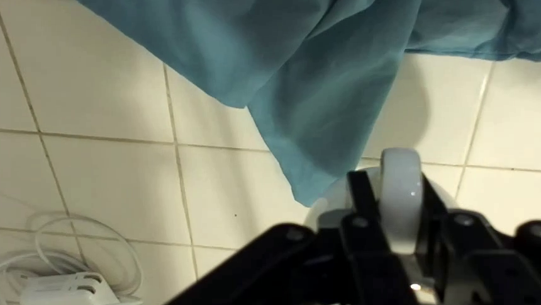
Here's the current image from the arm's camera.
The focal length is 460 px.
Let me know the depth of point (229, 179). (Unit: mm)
381 mm.
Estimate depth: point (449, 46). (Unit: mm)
275 mm.
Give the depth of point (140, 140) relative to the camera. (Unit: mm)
374 mm.
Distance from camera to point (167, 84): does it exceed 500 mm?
Nope.
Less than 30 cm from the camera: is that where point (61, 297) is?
Nope.
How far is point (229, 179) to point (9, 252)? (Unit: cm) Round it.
25 cm.
